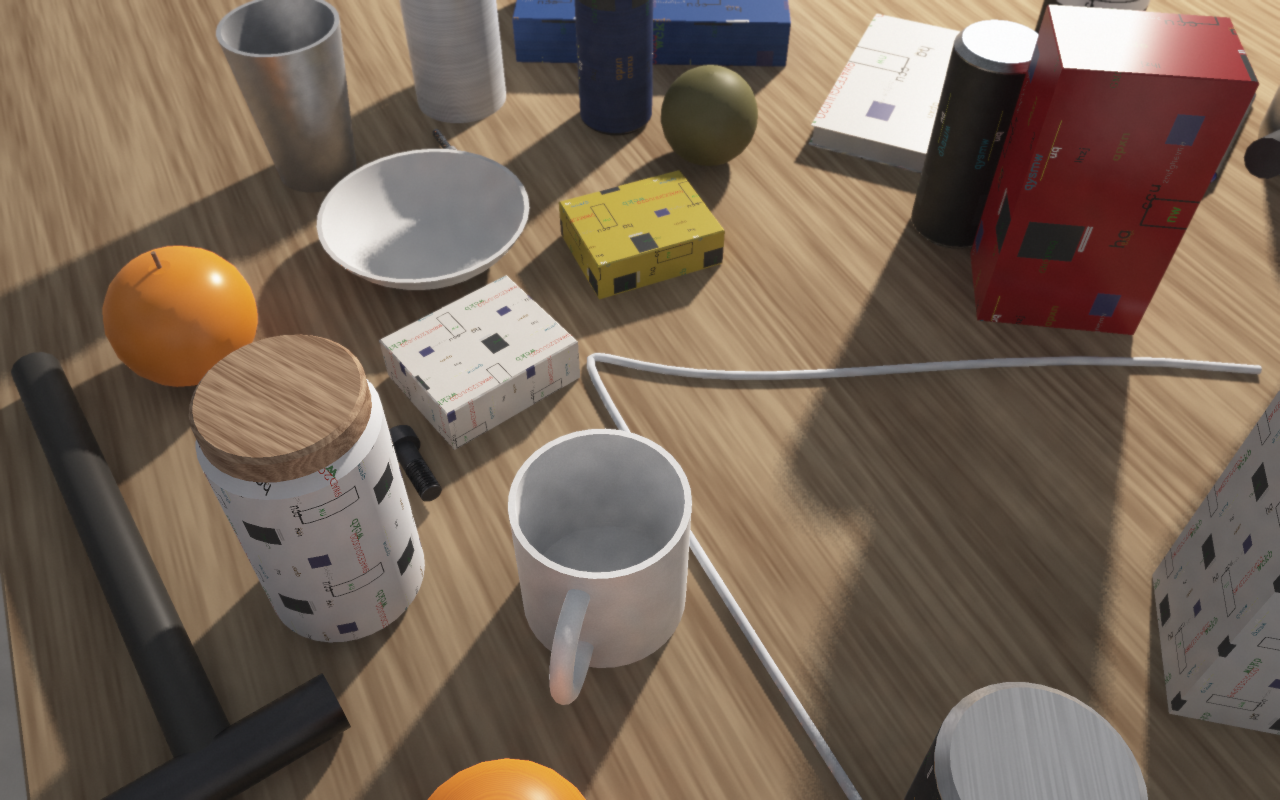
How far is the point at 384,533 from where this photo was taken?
17.90 inches

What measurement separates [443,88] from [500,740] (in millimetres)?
478

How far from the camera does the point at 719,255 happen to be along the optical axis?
2.181 ft

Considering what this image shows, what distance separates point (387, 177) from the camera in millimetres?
696

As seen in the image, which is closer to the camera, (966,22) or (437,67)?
(437,67)

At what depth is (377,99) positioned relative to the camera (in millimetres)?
794

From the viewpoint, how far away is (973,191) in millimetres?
642

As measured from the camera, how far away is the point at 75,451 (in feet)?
1.768

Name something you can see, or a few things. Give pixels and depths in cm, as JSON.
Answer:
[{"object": "jar", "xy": [310, 484], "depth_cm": 40.6}, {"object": "box", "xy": [1106, 164], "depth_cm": 54.5}]

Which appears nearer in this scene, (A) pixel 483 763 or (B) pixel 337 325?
(A) pixel 483 763

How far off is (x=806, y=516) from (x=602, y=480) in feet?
0.370

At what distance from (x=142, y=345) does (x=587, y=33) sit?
0.349 metres

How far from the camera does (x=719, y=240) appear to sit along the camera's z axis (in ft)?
2.149

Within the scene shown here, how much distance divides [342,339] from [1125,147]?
44.4 cm

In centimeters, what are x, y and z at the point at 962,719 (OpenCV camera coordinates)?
(10.5, 10.4, 34.3)

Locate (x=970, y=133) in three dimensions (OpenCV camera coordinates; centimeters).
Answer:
(19.3, -15.6, 61.5)

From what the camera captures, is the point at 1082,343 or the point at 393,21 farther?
the point at 393,21

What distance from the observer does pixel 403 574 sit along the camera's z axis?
0.485 m
